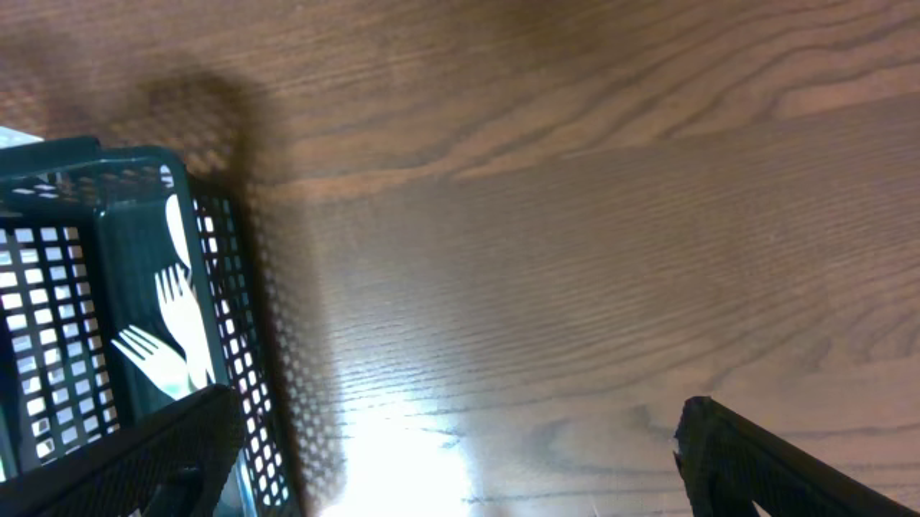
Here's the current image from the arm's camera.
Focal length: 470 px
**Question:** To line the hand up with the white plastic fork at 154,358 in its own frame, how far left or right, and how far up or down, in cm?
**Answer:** Left by 20.6 cm, then down by 12.2 cm

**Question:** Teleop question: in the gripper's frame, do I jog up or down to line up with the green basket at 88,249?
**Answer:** Down

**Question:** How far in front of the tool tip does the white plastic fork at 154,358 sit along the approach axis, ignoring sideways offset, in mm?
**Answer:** 184 mm

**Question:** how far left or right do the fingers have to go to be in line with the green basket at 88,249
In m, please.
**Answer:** Left by 0.249 m

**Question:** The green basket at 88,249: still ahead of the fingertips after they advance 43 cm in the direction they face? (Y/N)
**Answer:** N

